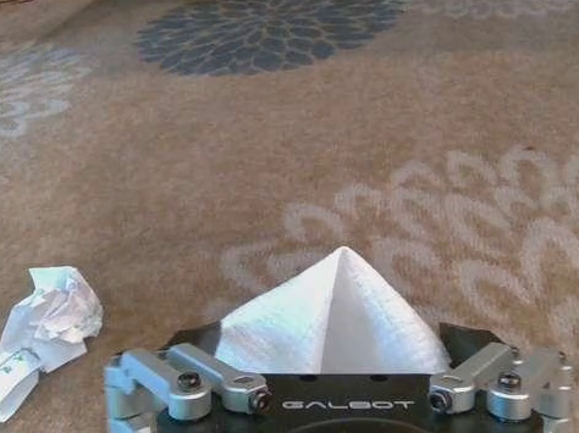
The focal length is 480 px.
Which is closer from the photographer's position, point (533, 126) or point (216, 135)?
point (533, 126)

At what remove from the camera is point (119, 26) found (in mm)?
734

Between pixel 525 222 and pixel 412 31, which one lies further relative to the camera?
pixel 412 31

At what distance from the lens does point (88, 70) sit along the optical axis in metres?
0.61

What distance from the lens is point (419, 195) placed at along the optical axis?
0.34 meters

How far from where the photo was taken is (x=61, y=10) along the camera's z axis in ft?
2.78

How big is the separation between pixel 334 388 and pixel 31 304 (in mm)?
199

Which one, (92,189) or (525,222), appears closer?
(525,222)

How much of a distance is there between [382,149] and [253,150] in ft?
0.36

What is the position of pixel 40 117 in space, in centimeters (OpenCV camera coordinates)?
(-26.8, -10.7, 52.5)

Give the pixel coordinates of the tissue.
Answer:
(334, 317)

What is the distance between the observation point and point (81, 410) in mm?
247

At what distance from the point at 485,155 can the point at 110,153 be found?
1.076 feet

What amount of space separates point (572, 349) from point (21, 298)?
12.98 inches

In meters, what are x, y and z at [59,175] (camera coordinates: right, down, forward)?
(-0.203, -0.037, 0.429)

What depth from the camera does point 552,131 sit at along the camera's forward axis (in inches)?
14.82

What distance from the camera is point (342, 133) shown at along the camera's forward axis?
1.366 ft

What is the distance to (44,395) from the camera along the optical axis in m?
0.26
